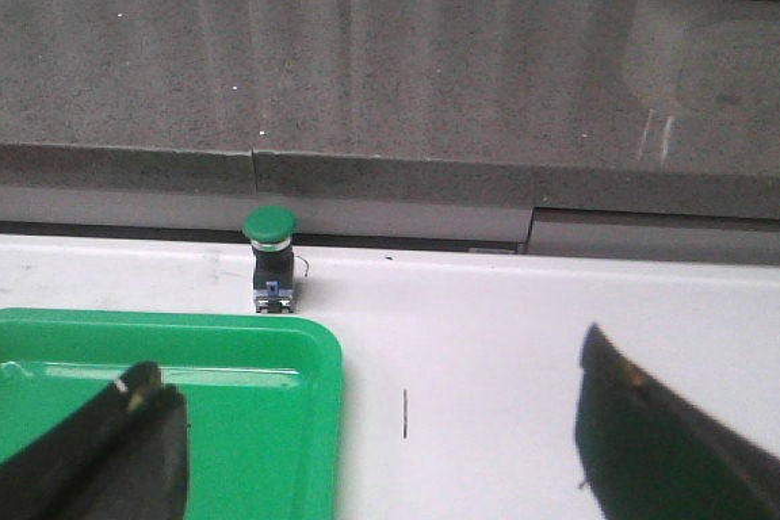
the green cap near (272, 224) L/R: Left
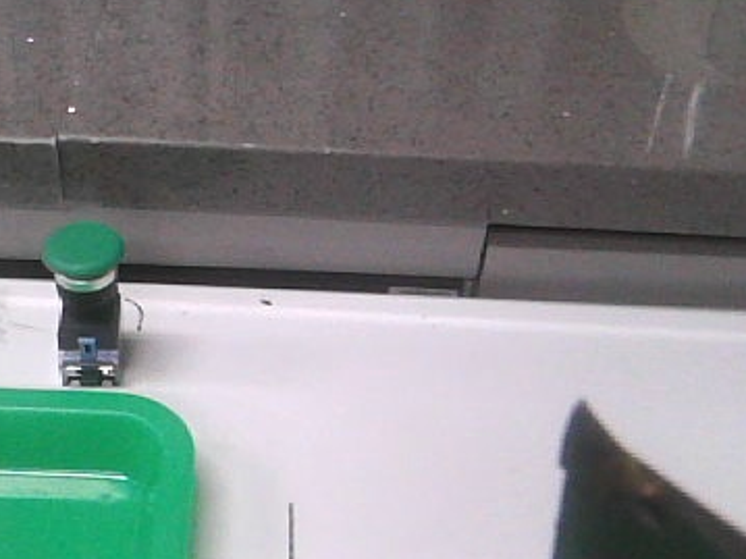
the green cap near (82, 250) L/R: Left
